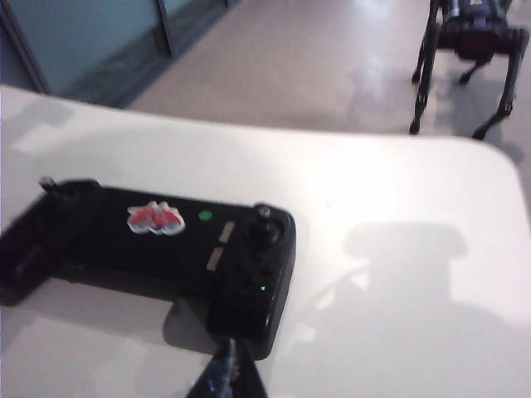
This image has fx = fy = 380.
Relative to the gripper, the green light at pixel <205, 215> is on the left.
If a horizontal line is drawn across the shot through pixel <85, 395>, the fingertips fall above it.
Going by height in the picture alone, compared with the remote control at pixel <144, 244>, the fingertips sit lower.
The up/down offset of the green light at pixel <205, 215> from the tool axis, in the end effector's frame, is 8.4 cm down.
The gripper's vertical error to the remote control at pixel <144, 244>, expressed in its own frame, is 9.1 cm down.
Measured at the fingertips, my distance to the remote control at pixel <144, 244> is 19.8 cm.
